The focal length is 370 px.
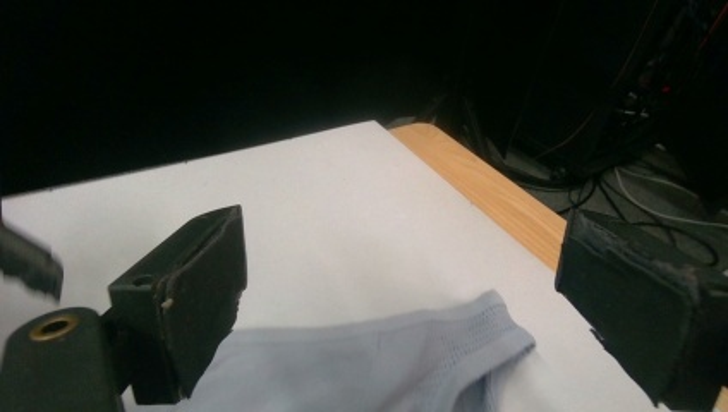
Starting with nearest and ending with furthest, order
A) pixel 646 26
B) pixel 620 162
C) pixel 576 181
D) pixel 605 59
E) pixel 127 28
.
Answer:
pixel 127 28
pixel 646 26
pixel 605 59
pixel 576 181
pixel 620 162

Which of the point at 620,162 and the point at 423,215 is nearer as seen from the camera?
the point at 423,215

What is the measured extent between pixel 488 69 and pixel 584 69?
1.082 feet

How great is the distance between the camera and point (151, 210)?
0.358 meters

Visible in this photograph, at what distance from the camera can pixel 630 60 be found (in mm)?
1107

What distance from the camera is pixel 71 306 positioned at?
0.895ft

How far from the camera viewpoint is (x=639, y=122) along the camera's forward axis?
5.088 ft

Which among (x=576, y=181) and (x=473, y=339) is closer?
(x=473, y=339)

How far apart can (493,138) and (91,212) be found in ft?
4.761

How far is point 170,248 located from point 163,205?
333 mm

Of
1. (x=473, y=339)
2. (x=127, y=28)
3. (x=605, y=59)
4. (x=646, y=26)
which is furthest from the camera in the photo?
(x=605, y=59)

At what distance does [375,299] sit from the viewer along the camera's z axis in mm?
295

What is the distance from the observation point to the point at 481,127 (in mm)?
1535

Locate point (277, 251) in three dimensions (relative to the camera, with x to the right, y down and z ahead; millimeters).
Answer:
(-75, 40, 327)

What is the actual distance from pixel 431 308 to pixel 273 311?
12.1 cm

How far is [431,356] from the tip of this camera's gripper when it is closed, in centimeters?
14.3

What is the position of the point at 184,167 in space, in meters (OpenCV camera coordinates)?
(-0.200, -0.043, 0.415)

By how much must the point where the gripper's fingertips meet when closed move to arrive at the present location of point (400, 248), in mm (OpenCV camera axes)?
(25, 32, 228)

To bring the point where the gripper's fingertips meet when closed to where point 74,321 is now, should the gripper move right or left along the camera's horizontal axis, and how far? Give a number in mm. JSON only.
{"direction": "left", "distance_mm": 54}

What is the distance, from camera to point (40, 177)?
0.658m

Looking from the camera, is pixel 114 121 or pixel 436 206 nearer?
pixel 436 206

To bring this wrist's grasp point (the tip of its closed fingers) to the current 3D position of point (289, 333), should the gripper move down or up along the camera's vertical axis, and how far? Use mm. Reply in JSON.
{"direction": "down", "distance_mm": 71}

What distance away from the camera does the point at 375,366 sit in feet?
0.684

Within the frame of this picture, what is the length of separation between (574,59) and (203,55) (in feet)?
3.701

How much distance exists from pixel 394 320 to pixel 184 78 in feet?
2.249

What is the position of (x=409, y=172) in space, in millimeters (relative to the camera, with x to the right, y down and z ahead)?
(54, -38, 434)

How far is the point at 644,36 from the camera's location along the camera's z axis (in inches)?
41.83
